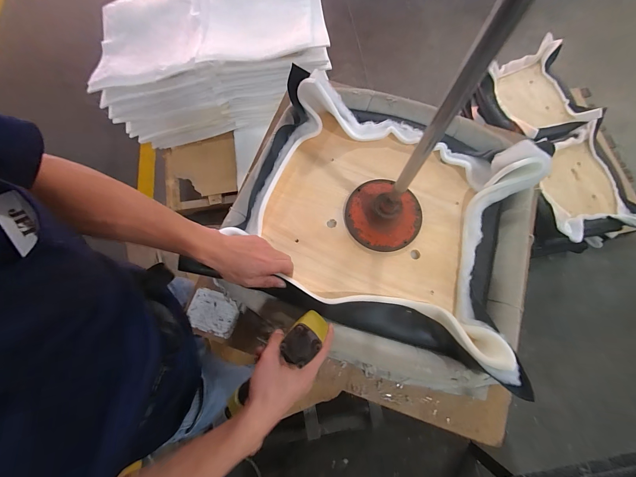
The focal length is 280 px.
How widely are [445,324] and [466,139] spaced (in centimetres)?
39.8

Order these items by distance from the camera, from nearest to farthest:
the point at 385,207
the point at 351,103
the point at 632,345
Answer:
1. the point at 385,207
2. the point at 351,103
3. the point at 632,345

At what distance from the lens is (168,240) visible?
38.7 cm

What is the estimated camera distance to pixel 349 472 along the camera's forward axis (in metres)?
1.474

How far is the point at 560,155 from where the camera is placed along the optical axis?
4.377 ft

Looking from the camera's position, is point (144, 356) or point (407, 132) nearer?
point (144, 356)

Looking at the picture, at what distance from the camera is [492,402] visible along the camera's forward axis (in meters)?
0.500

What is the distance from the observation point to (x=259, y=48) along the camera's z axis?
1.263 metres

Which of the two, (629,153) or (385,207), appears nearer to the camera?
(385,207)

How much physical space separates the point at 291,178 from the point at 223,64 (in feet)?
3.297

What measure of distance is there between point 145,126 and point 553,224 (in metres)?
2.113

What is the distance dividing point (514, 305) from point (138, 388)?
58.1 centimetres

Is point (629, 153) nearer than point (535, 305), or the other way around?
point (535, 305)

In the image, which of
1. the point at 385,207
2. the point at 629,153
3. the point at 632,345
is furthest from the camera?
the point at 629,153

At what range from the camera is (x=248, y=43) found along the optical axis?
1.310 m

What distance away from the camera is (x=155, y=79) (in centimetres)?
132.7

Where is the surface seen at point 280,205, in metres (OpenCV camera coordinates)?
(-0.077, -0.068, 0.563)

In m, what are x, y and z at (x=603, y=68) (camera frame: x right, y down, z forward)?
(1.803, -1.073, 1.754)

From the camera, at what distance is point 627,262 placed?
1638 millimetres

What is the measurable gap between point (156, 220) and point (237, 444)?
293mm

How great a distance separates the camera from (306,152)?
1.935 ft

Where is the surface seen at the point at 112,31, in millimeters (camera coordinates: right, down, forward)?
(-1107, -1118, 1497)

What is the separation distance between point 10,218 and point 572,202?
1781mm
